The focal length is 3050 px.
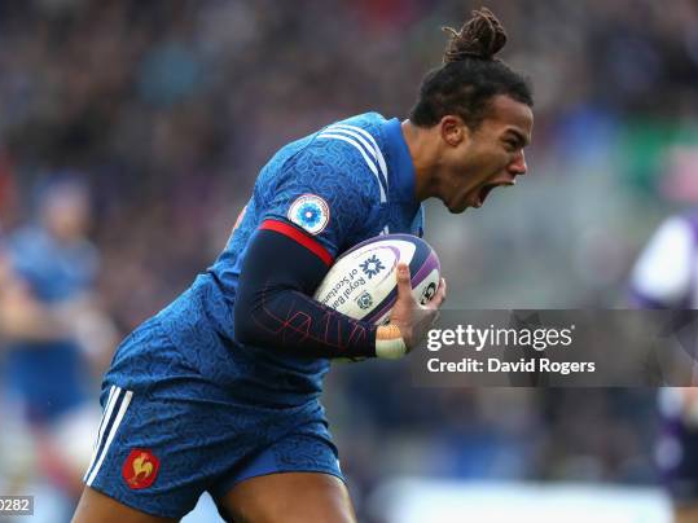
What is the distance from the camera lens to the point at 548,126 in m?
26.3

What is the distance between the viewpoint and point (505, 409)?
72.3 feet

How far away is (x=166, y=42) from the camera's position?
34619 mm

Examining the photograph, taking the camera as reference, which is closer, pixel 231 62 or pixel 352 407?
pixel 352 407

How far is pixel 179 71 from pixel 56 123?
1516 mm

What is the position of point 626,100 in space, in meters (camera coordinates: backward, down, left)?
(-26.15, -1.38, -2.38)

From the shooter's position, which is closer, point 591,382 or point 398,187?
point 398,187

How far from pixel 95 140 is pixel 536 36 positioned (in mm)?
7210

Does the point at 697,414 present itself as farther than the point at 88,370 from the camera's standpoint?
No

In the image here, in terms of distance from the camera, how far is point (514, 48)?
27.6 meters

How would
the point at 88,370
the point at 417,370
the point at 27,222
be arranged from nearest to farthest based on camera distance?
the point at 417,370, the point at 88,370, the point at 27,222

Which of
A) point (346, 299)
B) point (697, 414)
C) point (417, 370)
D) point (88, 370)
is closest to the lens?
point (346, 299)

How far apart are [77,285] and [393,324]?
43.7 ft

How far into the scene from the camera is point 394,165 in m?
8.91

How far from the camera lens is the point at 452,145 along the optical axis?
895 centimetres

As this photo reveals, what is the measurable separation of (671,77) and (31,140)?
1011 cm

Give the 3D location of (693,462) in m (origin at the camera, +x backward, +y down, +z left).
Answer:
(-15.00, 0.99, -1.69)

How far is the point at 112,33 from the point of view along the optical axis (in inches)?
1397

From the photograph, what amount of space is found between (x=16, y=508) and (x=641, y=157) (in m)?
12.8

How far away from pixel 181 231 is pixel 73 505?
10.3 meters

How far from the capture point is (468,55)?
900 centimetres

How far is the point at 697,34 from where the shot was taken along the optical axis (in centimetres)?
2710

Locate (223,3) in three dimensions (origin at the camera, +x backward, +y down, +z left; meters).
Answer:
(-34.84, -2.95, 1.44)
